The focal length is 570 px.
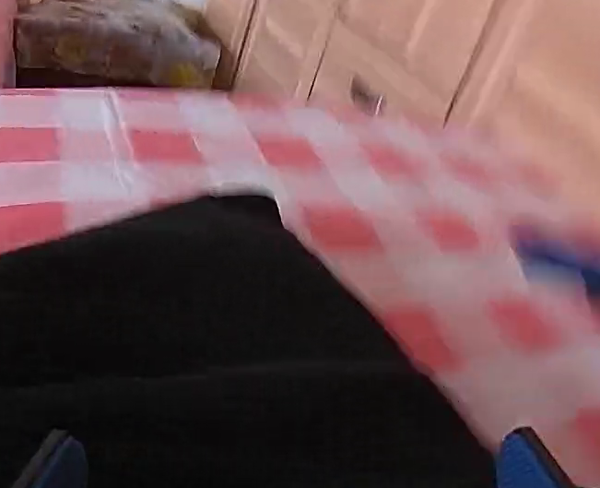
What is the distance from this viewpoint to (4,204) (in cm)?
38.0

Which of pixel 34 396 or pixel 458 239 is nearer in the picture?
pixel 34 396

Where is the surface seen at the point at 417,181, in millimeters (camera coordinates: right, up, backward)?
(128, 69, -608)

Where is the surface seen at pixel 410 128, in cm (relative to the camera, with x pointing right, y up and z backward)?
(14.5, 15.3, -73.2)

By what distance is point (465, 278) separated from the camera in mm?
484

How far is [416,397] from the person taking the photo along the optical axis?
1.060 ft

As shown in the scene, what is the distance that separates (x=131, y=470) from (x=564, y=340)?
379mm

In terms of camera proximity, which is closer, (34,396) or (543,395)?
(34,396)

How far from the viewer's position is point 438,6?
873 millimetres

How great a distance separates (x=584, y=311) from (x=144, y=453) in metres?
0.44

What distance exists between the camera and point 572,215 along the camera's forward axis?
67.9cm

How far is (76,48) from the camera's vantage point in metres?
1.33

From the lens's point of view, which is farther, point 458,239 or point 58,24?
point 58,24

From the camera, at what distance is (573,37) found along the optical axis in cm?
65.6

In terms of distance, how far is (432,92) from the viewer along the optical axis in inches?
35.52

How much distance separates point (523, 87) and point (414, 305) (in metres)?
0.47

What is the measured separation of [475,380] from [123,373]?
9.44 inches

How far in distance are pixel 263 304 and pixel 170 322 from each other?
62mm

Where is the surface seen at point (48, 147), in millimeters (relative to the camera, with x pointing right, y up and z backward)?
(-216, 87, -455)

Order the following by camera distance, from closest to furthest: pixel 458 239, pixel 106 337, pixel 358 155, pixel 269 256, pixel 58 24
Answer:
pixel 106 337 → pixel 269 256 → pixel 458 239 → pixel 358 155 → pixel 58 24

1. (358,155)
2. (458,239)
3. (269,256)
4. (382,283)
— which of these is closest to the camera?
(269,256)

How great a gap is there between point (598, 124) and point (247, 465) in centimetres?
60.9

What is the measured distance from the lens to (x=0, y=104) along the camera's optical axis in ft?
1.61
